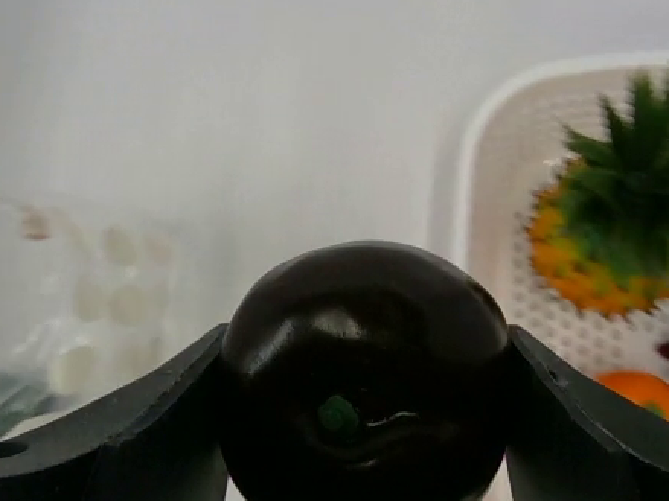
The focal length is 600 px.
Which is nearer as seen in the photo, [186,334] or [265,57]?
[186,334]

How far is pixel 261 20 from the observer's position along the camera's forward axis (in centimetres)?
54.1

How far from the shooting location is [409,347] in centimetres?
10.6

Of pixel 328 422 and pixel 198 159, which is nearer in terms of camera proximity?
pixel 328 422

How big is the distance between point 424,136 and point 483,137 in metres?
0.105

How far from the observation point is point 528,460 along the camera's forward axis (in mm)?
112

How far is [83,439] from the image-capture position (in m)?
0.083

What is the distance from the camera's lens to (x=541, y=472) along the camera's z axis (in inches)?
4.02

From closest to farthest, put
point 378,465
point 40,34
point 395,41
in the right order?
1. point 378,465
2. point 395,41
3. point 40,34

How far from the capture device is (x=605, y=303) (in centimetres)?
33.4

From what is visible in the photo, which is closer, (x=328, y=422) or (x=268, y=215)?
(x=328, y=422)

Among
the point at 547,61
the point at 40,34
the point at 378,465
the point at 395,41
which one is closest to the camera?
the point at 378,465

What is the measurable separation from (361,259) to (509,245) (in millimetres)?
322

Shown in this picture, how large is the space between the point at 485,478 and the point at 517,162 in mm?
337

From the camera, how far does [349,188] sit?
46.9 cm

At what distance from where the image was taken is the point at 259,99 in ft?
1.689

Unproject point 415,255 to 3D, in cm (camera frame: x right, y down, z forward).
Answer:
(1.7, 0.1, 12.1)

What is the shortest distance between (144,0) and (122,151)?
159 millimetres

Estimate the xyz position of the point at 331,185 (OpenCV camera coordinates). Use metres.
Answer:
(-0.002, -0.052, 0.474)

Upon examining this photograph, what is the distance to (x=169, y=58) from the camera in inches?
21.75

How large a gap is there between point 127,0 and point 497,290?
0.446m

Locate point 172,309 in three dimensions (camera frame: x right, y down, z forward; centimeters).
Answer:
(-12.4, 4.6, 47.5)

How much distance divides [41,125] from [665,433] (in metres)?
0.591
